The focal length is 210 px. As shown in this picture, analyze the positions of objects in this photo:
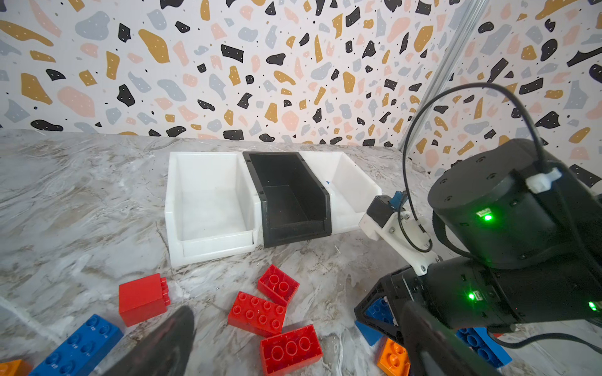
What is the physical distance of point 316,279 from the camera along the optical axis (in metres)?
0.33

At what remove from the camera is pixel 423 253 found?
0.23 metres

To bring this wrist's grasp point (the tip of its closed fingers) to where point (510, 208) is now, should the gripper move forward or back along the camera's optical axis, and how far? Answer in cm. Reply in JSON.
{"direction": "forward", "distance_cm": 3.3}

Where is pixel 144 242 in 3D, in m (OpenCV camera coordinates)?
(-0.225, 0.060, 0.311)

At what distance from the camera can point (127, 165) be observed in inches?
16.84

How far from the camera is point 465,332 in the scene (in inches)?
11.68

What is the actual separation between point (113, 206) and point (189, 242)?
180 mm

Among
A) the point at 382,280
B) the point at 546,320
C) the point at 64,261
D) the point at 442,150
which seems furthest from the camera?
the point at 442,150

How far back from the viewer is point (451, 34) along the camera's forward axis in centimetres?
66.6

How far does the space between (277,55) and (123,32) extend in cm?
32.1

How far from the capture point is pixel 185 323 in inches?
3.41

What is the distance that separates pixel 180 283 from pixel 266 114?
48.4 centimetres

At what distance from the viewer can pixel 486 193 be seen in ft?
0.43

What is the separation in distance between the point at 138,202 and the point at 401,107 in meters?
0.83

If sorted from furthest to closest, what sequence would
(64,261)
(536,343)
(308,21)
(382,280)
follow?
(308,21)
(536,343)
(64,261)
(382,280)

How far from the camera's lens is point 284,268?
12.94 inches

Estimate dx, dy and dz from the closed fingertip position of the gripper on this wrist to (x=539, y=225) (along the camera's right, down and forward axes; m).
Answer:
(0.147, -0.036, 0.033)

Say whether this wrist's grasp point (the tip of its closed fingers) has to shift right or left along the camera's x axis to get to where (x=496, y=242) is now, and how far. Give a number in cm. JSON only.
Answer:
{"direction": "right", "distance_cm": 13.1}

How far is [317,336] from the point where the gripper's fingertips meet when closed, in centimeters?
20.8

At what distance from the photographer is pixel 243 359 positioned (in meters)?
0.23

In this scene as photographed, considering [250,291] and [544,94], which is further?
[544,94]

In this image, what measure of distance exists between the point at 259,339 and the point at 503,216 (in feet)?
0.84

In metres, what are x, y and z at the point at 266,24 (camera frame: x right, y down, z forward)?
(-0.073, -0.382, 0.494)

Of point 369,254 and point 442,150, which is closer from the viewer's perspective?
point 369,254

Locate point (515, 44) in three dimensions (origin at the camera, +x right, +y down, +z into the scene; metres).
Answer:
(0.593, -0.391, 0.574)

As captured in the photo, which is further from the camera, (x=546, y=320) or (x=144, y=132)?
(x=144, y=132)

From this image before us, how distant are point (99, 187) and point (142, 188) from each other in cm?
6.4
